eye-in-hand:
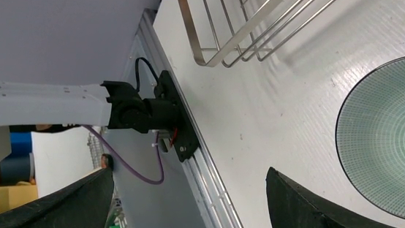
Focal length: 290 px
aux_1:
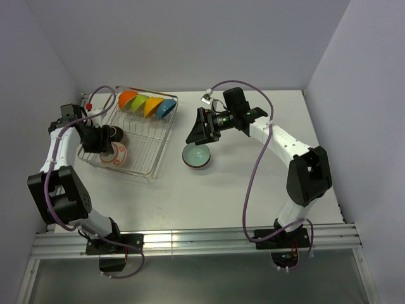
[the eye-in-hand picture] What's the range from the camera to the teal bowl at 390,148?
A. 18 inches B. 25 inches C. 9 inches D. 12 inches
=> C.
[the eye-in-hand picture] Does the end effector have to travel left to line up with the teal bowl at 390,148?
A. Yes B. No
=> B.
